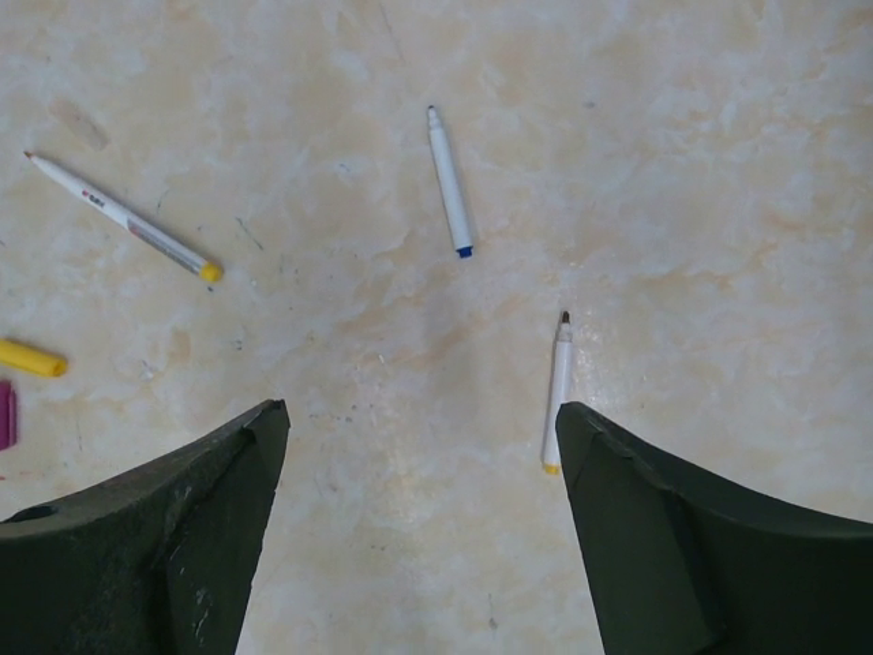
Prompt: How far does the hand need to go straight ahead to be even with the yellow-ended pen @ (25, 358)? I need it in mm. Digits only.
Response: 104

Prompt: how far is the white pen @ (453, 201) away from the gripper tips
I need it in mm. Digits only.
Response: 167

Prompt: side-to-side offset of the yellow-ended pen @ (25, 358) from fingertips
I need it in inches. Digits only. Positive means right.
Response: -9.2

